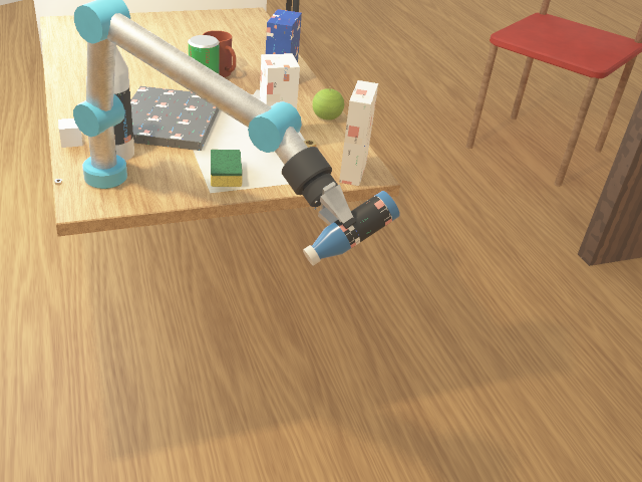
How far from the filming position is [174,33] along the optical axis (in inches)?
78.48

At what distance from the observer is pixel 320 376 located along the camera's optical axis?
72.23 inches

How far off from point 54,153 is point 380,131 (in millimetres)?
1735

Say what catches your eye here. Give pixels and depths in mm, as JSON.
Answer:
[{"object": "bottle", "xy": [355, 233], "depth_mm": 1111}, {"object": "box", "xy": [171, 117], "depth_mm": 1546}, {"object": "cube", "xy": [69, 134], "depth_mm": 1434}]

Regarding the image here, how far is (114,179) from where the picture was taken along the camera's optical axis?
133.4 cm

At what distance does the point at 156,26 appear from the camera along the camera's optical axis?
2.02 m

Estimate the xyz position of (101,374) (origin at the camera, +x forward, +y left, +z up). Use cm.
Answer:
(176.5, 55.3, -33.6)

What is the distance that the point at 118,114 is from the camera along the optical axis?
128.8cm

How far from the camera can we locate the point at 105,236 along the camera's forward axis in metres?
2.21

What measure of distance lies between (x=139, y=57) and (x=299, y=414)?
37.54 inches

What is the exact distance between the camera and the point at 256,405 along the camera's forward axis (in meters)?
1.74

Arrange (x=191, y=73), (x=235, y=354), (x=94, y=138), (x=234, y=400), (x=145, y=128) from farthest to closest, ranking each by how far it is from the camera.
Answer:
(x=235, y=354) → (x=234, y=400) → (x=145, y=128) → (x=94, y=138) → (x=191, y=73)

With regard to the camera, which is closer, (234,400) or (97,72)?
(97,72)

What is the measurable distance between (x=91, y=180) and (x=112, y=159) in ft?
0.19

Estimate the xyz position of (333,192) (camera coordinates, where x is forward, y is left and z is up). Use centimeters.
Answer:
(109.7, -1.9, 7.5)

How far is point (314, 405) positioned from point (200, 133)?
725 millimetres

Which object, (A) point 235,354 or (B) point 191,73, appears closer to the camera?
(B) point 191,73

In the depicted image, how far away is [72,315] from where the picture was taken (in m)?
1.92
